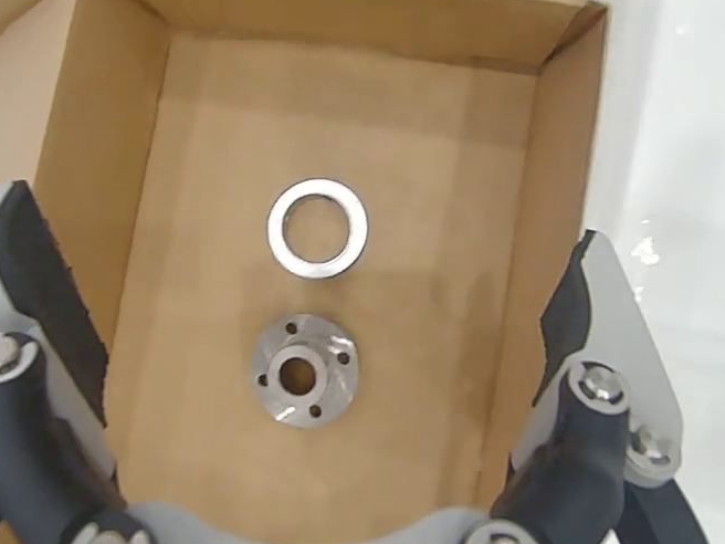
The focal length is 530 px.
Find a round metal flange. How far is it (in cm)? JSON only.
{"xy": [305, 357], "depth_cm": 25.2}
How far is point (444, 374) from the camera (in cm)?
26.0
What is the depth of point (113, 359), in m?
0.295
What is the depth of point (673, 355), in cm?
24.3
